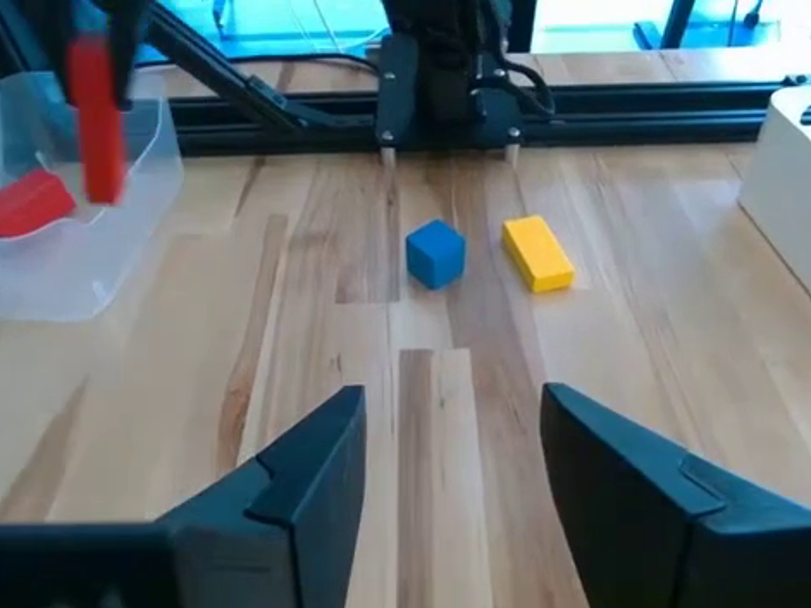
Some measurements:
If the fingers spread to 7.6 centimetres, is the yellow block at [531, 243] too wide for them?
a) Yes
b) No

b

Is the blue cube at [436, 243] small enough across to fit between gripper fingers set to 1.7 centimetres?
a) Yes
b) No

b

